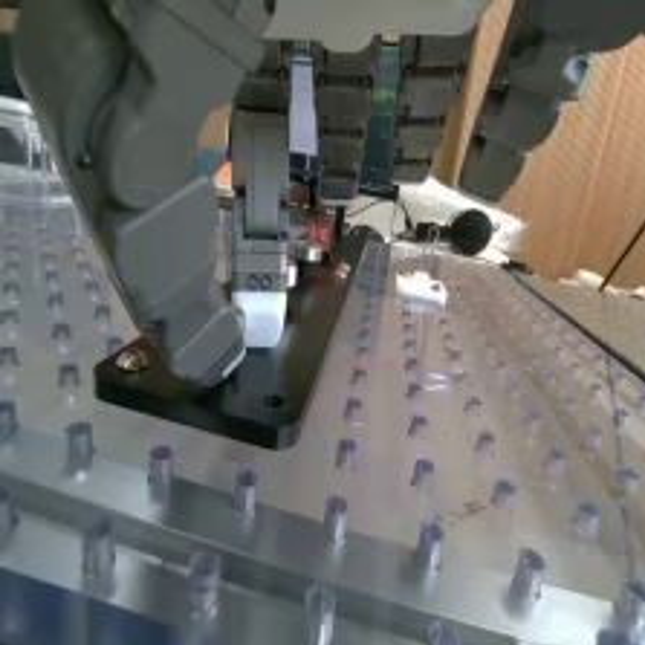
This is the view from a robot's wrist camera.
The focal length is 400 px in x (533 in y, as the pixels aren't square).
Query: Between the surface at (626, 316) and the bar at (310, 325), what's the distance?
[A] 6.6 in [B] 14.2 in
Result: B
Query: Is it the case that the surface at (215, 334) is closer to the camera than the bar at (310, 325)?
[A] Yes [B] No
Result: A
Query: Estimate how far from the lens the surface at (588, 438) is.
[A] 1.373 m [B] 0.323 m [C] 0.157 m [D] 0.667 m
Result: C
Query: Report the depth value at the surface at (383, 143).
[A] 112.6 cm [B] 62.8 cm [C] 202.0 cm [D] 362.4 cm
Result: A
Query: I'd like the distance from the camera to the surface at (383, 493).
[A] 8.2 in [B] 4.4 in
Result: B
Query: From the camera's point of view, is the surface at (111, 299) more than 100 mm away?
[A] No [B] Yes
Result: B
